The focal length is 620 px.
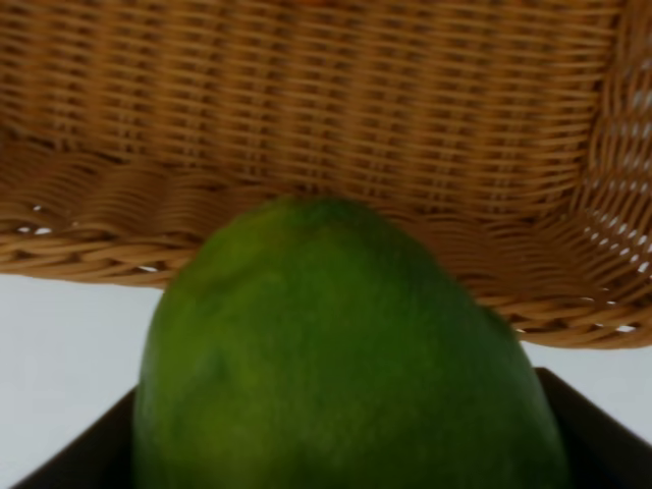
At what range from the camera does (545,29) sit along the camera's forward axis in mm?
243

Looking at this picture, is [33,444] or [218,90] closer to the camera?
[218,90]

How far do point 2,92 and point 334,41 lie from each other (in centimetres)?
12.7

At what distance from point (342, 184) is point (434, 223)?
40mm

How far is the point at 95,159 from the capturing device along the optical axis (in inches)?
9.46

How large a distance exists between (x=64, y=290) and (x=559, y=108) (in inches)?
8.67

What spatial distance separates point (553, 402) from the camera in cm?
9.9

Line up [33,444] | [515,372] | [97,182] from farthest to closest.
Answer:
1. [33,444]
2. [97,182]
3. [515,372]

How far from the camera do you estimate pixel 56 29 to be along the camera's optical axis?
0.769 ft

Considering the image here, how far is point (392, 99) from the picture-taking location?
243 millimetres

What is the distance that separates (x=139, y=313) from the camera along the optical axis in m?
0.275

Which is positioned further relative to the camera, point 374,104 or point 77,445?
point 374,104

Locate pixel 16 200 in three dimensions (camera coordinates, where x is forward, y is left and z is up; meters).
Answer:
(0.207, 0.103, 0.015)

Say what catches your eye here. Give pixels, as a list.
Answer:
- lime (346,346)

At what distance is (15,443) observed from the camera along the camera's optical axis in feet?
0.912

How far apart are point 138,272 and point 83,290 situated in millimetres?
88

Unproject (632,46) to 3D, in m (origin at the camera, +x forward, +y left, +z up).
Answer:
(0.237, -0.115, 0.075)

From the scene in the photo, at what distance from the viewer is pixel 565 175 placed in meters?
0.251
